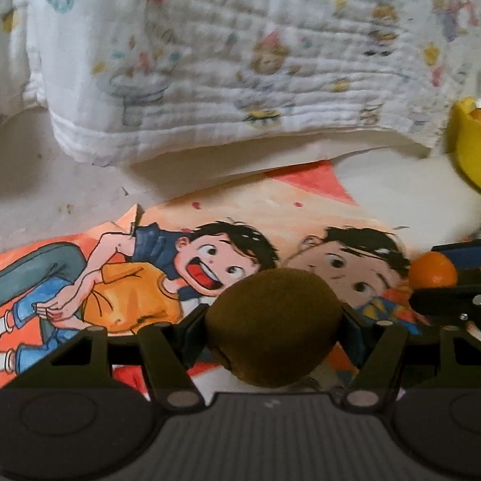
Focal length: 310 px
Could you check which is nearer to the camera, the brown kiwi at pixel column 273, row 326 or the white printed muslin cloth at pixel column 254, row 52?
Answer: The brown kiwi
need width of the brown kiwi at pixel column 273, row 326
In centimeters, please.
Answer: 5.8 cm
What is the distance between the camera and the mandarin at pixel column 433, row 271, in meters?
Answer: 0.166 m
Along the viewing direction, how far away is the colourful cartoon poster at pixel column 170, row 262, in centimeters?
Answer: 22.4 cm
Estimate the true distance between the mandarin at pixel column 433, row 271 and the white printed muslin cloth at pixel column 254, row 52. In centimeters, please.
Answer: 18.3 cm
